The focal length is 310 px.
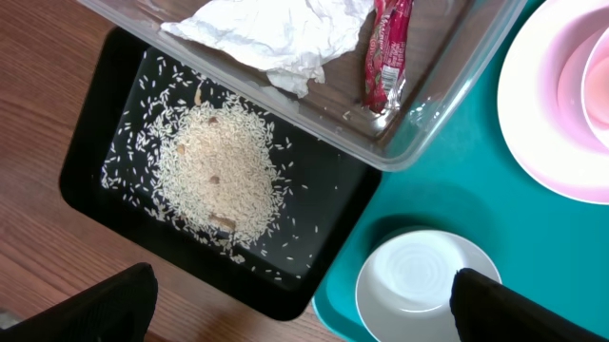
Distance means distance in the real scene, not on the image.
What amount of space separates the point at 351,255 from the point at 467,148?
0.497 ft

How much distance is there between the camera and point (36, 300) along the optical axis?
37.5 cm

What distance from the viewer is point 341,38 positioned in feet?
0.855

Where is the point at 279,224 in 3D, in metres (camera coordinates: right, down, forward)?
(-0.030, 0.057, 0.319)

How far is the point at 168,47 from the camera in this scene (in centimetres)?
22.0

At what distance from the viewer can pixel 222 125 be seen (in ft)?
1.017

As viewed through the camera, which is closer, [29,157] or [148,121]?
[148,121]

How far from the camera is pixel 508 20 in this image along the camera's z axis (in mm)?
171

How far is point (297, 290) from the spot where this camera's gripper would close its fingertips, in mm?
246

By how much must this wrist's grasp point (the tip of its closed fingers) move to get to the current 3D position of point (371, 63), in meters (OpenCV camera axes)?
(0.052, -0.120, 0.154)

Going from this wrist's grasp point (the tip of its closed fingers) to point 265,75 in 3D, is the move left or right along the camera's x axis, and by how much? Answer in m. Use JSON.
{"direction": "left", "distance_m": 0.036}

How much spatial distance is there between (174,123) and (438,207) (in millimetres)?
276

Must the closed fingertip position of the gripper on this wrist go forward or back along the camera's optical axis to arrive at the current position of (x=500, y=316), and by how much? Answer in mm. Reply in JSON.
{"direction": "back", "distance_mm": 22}

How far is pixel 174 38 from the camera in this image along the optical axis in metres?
0.248

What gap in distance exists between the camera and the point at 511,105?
0.259 meters

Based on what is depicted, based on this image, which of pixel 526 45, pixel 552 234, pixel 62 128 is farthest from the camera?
pixel 62 128

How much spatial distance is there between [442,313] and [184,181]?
29.4 cm

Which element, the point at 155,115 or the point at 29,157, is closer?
the point at 155,115

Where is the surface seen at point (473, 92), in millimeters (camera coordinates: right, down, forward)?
(148, -69, 276)

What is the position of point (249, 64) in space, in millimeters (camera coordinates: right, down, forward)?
(-49, -88, 258)

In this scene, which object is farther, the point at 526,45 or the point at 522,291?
the point at 522,291

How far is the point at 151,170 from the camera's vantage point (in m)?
0.329

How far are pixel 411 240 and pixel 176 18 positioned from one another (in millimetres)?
313

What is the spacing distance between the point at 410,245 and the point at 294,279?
0.125 m

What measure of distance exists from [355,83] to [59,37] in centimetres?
30.6

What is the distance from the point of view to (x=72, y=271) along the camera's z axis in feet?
1.185

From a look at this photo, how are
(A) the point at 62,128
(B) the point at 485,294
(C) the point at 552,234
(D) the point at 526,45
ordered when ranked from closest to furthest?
1. (B) the point at 485,294
2. (D) the point at 526,45
3. (C) the point at 552,234
4. (A) the point at 62,128
